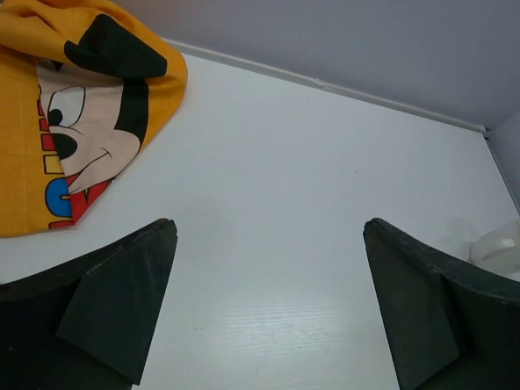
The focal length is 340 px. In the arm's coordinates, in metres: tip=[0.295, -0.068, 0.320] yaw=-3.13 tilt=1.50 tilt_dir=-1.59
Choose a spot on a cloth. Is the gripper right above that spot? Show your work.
Cloth: pixel (92, 83)
Where the gripper would land: (169, 340)
Error right in the image: about -0.164 m
Error up in the image: about 0.310 m
Image right, in the arm's axes = (cos(yaw), sin(yaw)) = (cos(-3.13), sin(-3.13)) = (-1.000, -0.012)
Image up, in the arm's axes = (-sin(yaw), cos(yaw)) = (0.012, -1.000)
Move = error right * image right + error up * image up = -0.164 * (-1.000, -0.012) + 0.310 * (0.012, -1.000) = (0.168, -0.308) m
Goal = tip + move = (0.295, -0.068) + (0.168, -0.308) = (0.463, -0.376) m
Length of the move = sqrt(0.168^2 + (-0.308)^2) = 0.351 m
Lined up (within 0.02 m)? 0.351 >= 0.02, so no
